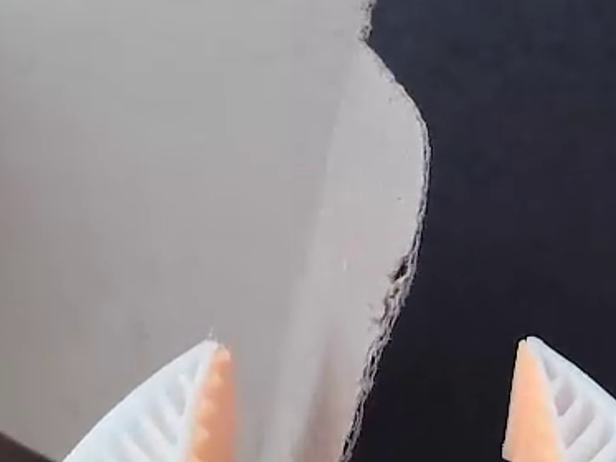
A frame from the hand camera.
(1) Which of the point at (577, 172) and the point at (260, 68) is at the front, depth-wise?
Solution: The point at (260, 68)
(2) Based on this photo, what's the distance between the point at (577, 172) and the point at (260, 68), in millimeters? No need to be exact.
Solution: Approx. 129 mm
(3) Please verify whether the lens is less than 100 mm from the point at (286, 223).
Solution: No
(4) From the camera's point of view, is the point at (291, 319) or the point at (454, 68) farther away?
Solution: The point at (454, 68)
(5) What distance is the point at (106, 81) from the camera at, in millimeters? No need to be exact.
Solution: Approx. 216 mm
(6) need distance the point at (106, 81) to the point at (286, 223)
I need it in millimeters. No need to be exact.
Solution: Approx. 61 mm
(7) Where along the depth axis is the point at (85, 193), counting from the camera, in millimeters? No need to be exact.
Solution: Approx. 215 mm
